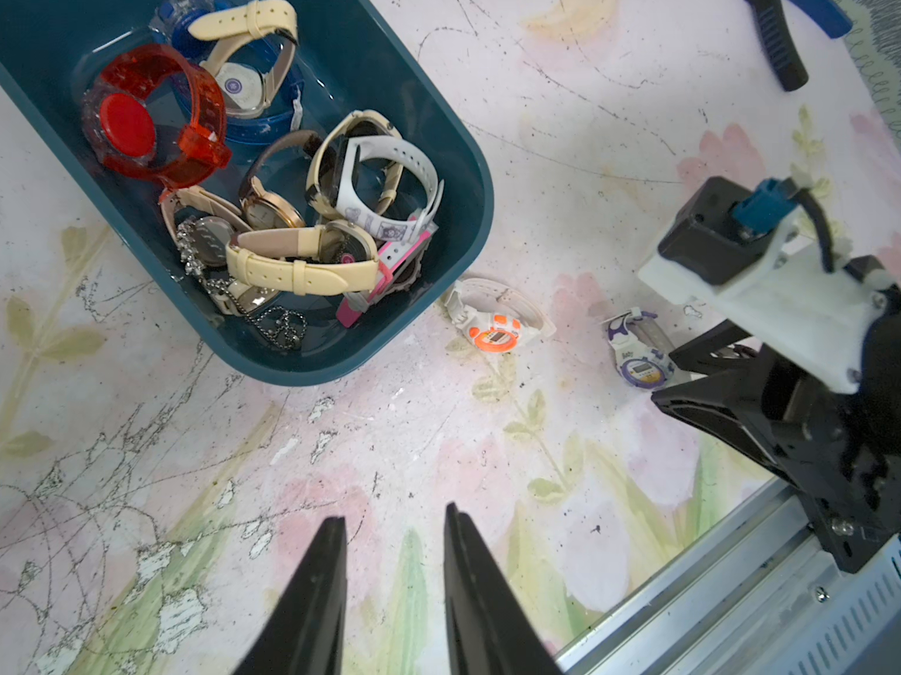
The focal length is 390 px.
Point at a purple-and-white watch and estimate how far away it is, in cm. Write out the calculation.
Location: (640, 364)
Endpoints: (615, 362), (669, 338)
Span in pixels = sqrt((669 - 615)**2 + (362 - 338)**2) = 59 px
Physical span ~ 3.9 cm
Distance = focal length * physical span / span in pixels = 390 * 3.9 / 59 = 25.8 cm
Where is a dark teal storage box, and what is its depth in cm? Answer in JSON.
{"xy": [475, 156], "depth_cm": 20.9}
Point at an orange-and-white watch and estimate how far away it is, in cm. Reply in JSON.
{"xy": [494, 330], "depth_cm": 23.7}
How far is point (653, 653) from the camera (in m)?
0.257
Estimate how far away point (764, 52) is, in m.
0.390
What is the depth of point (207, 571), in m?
0.206
